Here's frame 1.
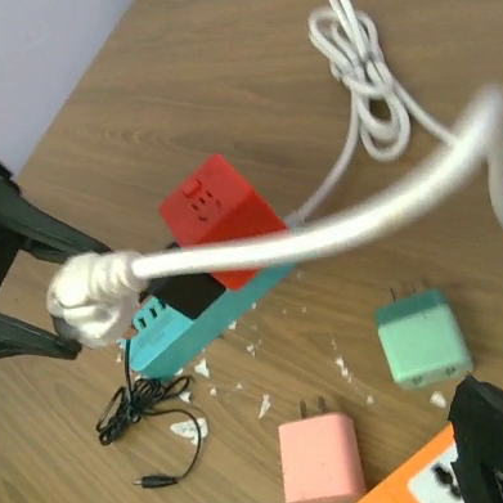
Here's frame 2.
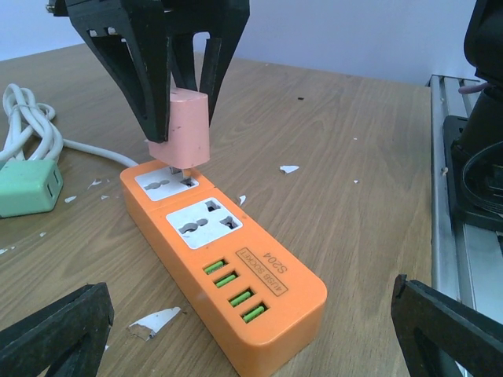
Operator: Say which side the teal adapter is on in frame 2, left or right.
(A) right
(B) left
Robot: B
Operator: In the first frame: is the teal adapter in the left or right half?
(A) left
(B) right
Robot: B
